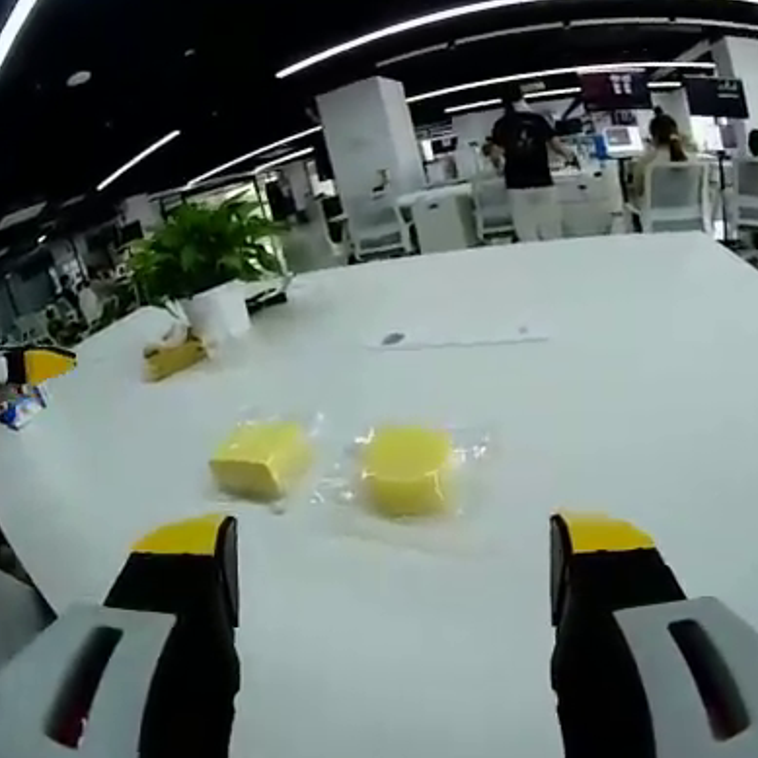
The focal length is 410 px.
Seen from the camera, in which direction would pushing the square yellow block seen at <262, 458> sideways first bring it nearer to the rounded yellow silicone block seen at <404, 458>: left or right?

Right

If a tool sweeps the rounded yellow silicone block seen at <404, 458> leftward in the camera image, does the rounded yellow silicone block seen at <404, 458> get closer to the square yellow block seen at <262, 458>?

Yes

